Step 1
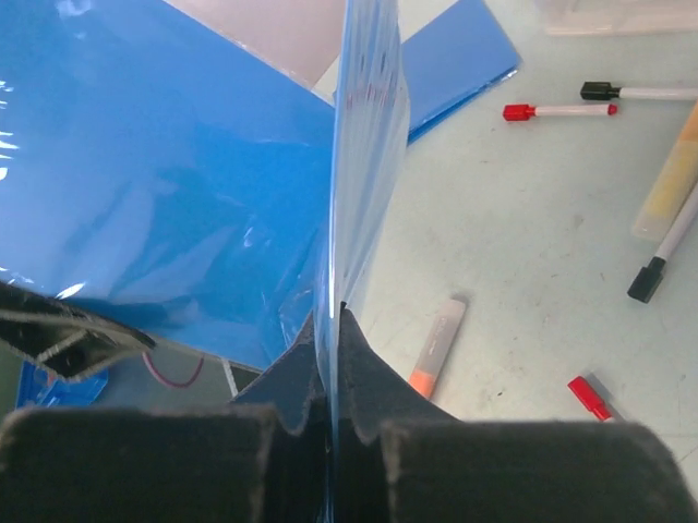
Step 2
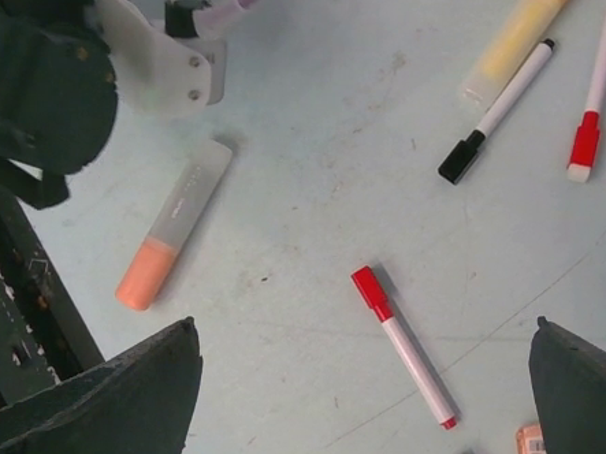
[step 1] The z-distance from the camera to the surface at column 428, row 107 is 22.0 inches.
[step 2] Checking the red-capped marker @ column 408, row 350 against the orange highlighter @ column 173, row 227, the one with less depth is the red-capped marker.
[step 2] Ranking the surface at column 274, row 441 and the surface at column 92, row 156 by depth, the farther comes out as the surface at column 274, row 441.
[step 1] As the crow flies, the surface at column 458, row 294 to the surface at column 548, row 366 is 4.2 inches.
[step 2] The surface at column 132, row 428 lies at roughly 4.2 inches from the camera.
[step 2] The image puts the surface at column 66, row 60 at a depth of 9.5 inches.
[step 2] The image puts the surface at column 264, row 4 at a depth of 16.3 inches.
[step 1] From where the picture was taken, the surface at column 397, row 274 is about 20.2 inches away.
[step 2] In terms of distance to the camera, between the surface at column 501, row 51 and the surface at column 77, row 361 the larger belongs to the surface at column 77, row 361.
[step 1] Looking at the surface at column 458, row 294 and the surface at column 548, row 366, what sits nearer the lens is the surface at column 548, row 366.
